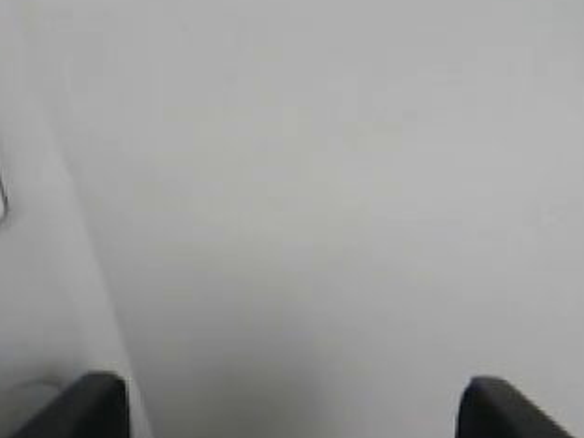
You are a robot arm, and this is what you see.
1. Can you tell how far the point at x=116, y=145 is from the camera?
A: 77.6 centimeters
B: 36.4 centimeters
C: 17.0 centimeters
C: 17.0 centimeters
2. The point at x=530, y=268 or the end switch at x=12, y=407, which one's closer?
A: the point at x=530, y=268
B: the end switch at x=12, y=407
B: the end switch at x=12, y=407
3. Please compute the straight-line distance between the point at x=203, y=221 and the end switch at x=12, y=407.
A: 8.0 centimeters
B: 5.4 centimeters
B: 5.4 centimeters
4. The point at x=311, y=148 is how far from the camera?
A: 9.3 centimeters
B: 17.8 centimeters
B: 17.8 centimeters
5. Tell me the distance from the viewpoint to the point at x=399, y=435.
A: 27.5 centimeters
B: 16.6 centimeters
B: 16.6 centimeters
